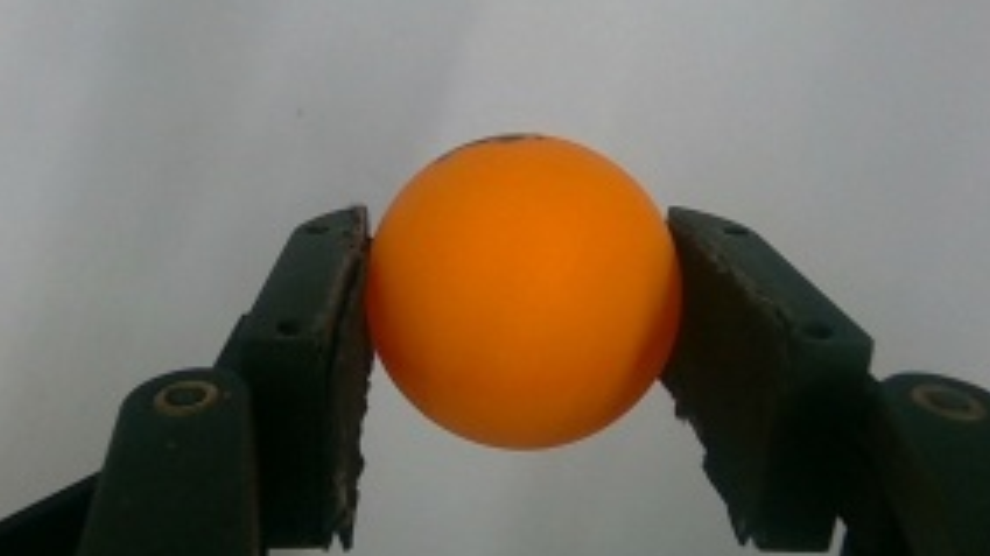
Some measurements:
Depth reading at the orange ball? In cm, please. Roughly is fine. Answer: It's 8 centimeters away.
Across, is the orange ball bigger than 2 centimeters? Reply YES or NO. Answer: YES.
